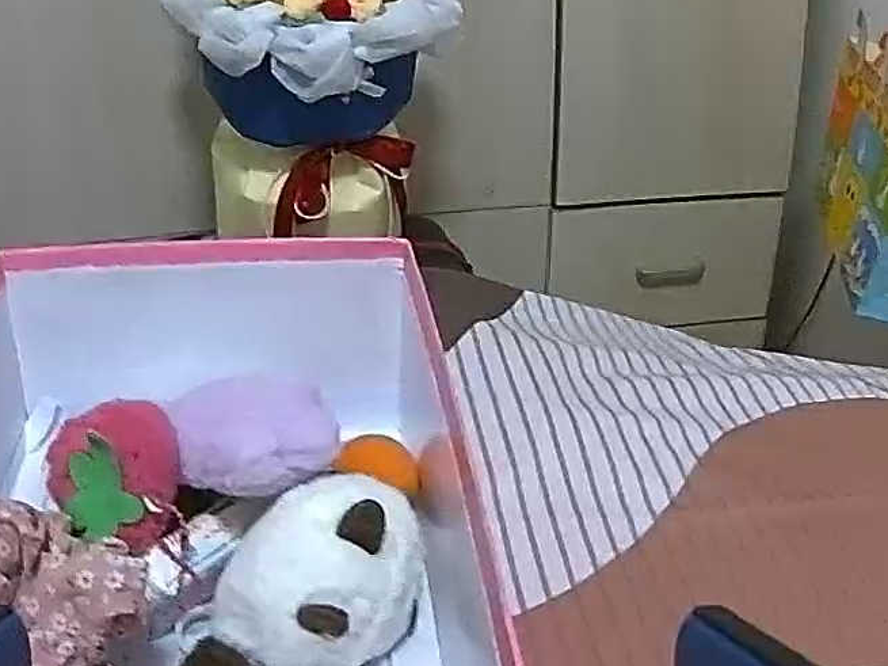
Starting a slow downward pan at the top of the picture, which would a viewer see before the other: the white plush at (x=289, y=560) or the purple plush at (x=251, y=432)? the purple plush
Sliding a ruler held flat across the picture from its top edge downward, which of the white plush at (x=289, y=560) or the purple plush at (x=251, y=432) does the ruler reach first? the purple plush
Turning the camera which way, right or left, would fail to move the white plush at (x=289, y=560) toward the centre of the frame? right
